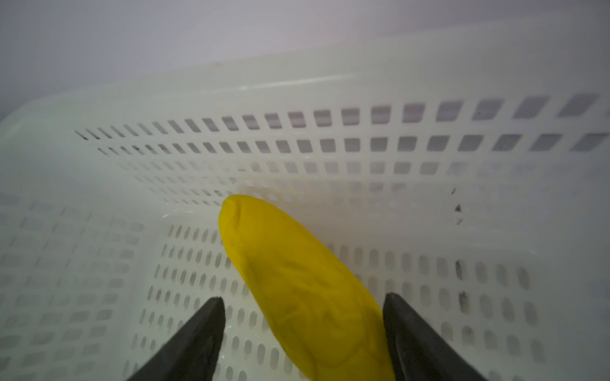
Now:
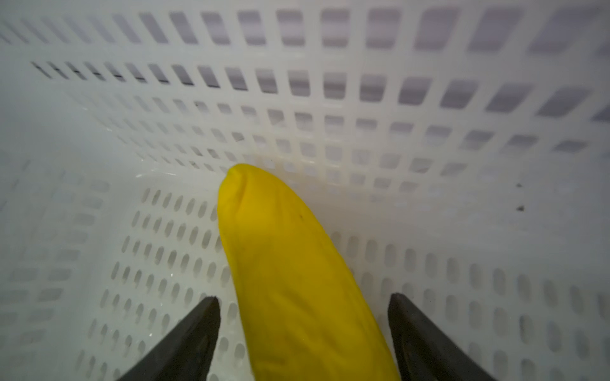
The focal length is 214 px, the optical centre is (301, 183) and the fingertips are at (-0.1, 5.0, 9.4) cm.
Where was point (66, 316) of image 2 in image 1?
[115, 332]
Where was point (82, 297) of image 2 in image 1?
[126, 317]
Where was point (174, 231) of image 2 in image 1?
[193, 257]
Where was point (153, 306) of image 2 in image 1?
[180, 318]
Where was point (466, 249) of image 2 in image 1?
[428, 245]
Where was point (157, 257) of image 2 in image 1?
[181, 278]
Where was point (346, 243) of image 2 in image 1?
[338, 252]
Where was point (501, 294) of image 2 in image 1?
[462, 279]
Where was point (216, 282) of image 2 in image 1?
[228, 293]
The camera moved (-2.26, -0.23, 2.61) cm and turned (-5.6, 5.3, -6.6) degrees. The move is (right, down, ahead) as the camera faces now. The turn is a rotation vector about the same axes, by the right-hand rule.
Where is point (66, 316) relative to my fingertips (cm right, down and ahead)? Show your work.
In image 1: (115, 332)
Lens distortion: small, but non-square pixels can throw off triangulation
Depth by eye ≈ 12.7 cm
Right of the camera ≈ -13.9 cm
Down from the camera ≈ 7.4 cm
Offset = (right, down, depth) - fingertips = (-13.9, 7.4, 12.7) - (-0.1, 5.0, 9.4) = (-13.8, 2.4, 3.3) cm
Between the fingers? no
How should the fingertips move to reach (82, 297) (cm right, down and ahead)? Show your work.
In image 1: (126, 317)
Lens distortion: small, but non-square pixels can throw off triangulation
Depth by eye ≈ 13.1 cm
Right of the camera ≈ -13.4 cm
Down from the camera ≈ 6.6 cm
Offset = (right, down, depth) - fingertips = (-13.4, 6.6, 13.1) - (-0.1, 5.0, 9.4) = (-13.3, 1.6, 3.7) cm
Between the fingers? no
